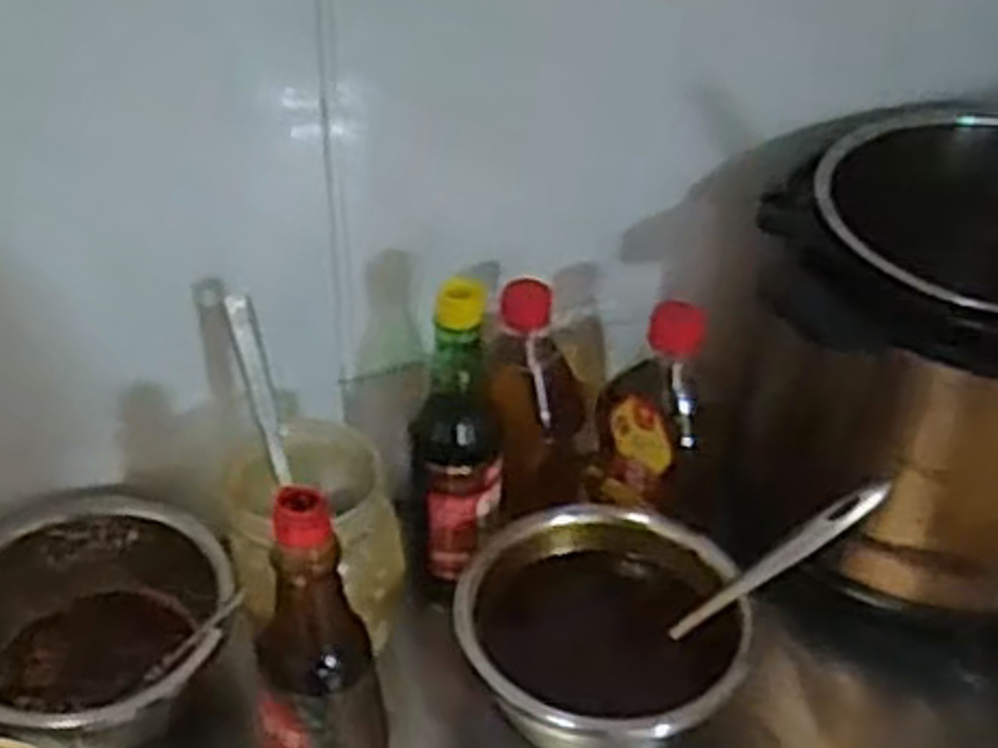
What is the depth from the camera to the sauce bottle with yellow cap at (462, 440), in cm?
83.8
